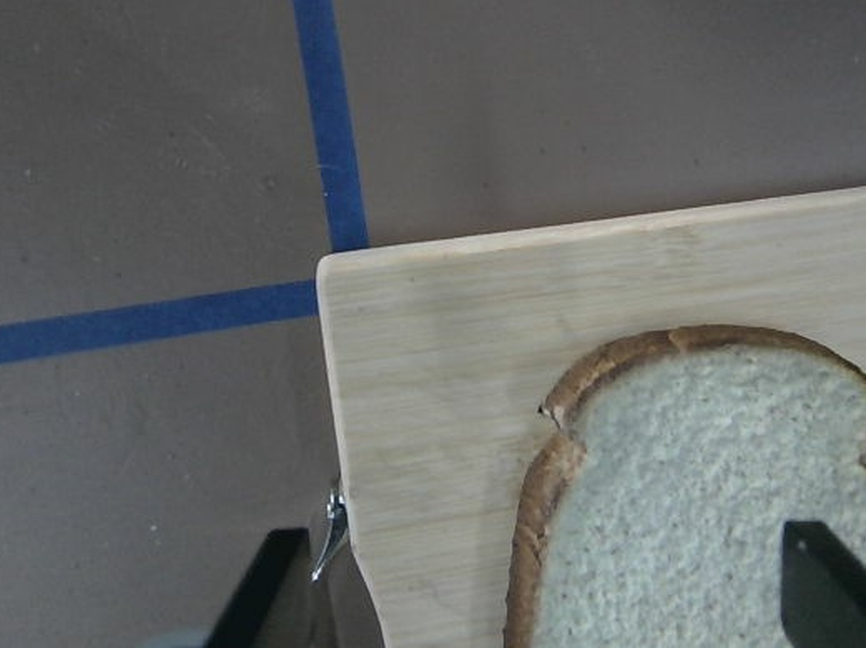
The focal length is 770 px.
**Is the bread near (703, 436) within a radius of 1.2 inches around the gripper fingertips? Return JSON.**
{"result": false}

